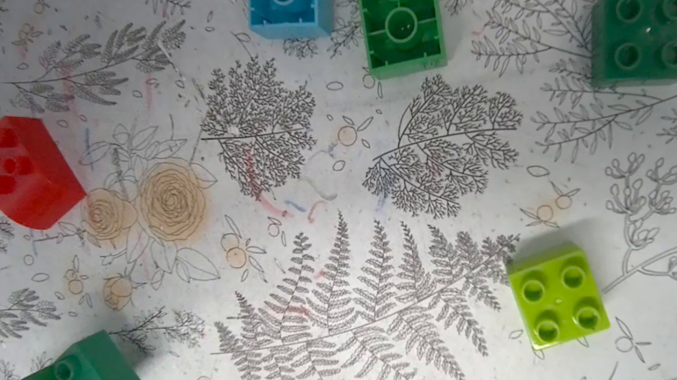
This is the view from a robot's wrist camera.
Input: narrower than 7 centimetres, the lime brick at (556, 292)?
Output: yes
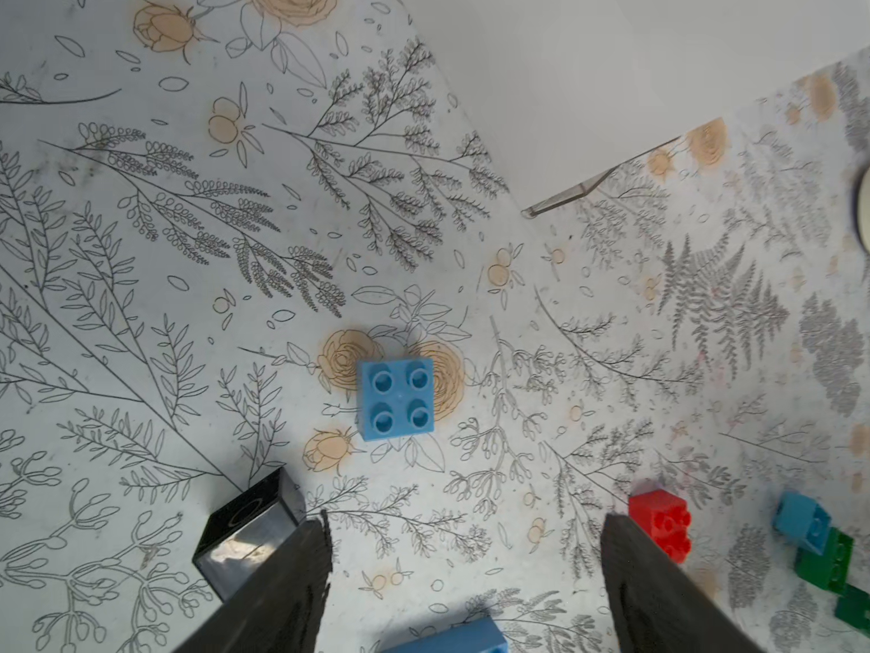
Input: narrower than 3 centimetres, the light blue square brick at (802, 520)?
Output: no
